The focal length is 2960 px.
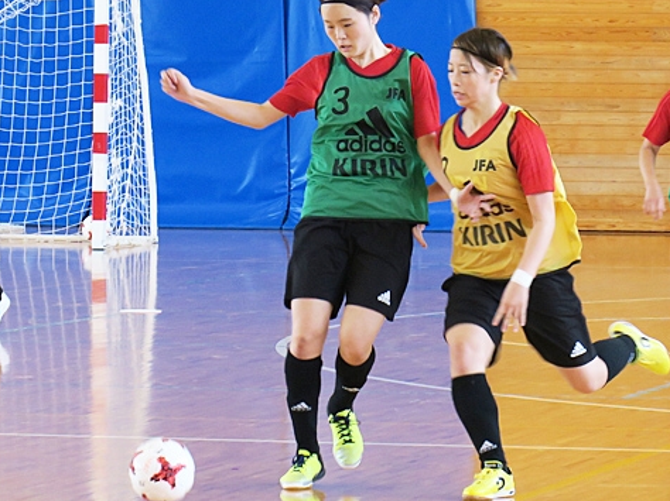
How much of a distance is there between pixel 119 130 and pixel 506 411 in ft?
53.2

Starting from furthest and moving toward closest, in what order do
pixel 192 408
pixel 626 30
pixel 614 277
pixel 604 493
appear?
pixel 626 30
pixel 614 277
pixel 192 408
pixel 604 493

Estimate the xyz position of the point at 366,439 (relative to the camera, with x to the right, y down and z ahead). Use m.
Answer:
(0.11, 0.65, 10.17)

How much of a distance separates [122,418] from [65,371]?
2.10 meters

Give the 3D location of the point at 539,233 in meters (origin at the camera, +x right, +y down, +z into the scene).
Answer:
(0.56, -0.05, 8.17)

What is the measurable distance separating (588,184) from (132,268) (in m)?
7.86

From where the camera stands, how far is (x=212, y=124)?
2966 centimetres

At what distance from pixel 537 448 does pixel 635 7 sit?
60.9ft

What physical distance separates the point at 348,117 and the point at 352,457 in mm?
1053

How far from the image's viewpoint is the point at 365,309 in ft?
28.8

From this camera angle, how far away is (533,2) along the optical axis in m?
28.4

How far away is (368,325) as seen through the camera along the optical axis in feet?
28.8

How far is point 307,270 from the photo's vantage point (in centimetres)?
874

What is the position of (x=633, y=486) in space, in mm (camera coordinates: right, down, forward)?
(881, 695, 8714)

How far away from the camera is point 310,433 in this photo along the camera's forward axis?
882 centimetres

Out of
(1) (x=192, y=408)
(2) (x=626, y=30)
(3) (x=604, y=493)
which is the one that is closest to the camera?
(3) (x=604, y=493)

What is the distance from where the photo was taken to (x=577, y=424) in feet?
35.0

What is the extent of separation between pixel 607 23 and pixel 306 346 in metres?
19.8

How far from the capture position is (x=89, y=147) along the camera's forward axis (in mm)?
29225

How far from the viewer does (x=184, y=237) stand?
27407 millimetres

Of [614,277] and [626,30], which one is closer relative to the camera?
[614,277]

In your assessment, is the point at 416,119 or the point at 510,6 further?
the point at 510,6
